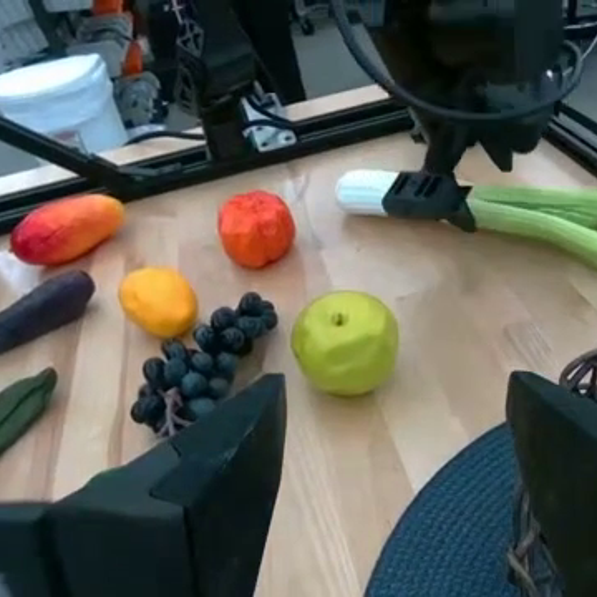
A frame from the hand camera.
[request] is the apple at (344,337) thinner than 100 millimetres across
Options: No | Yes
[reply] Yes
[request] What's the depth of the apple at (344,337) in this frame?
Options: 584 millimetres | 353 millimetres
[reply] 353 millimetres
